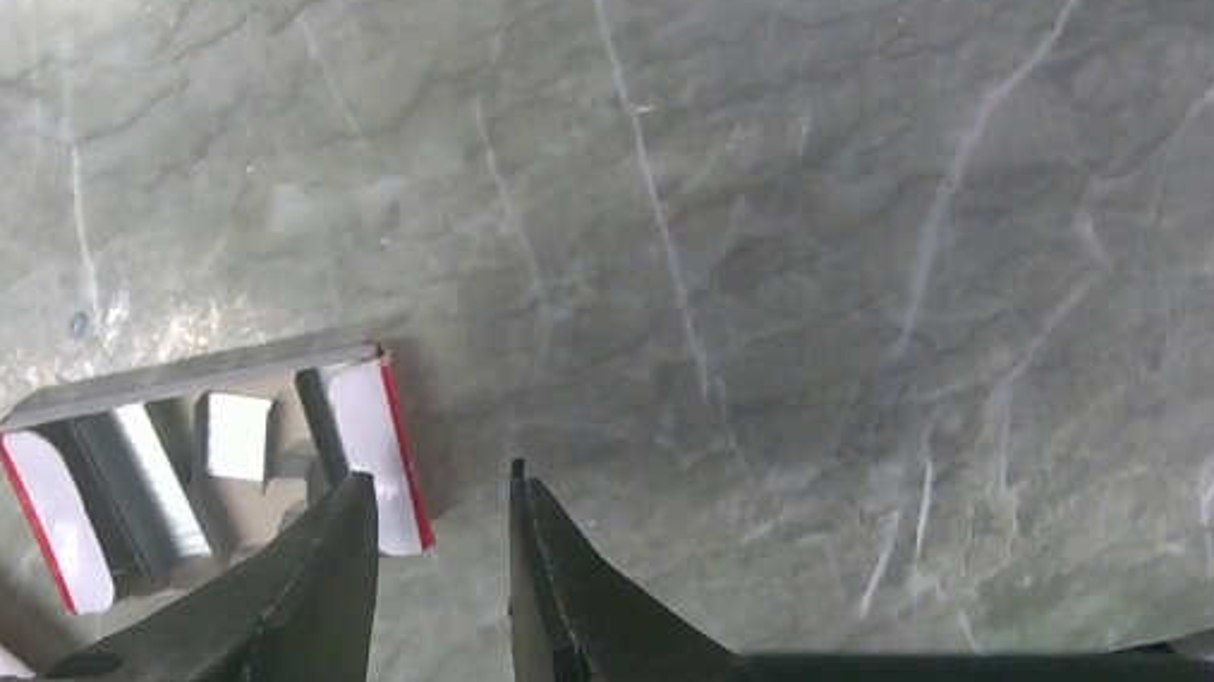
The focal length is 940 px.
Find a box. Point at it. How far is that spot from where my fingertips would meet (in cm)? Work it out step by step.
Where the fingertips would meet: at (441, 497), depth ≈ 14.9 cm
Box: at (152, 475), depth ≈ 17.2 cm
Ahead = object depth - fingertip depth = 17.2 - 14.9 = 2.3 cm
Right of the fingertips ≈ -5.4 cm
Down from the fingertips ≈ -0.1 cm
Distance = √(ahead² + right² + down²) = √(2.3² + (-5.4)² + (-0.1)²) = 5.9 cm
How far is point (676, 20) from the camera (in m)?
0.143
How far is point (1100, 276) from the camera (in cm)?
15.9
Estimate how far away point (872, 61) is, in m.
0.145
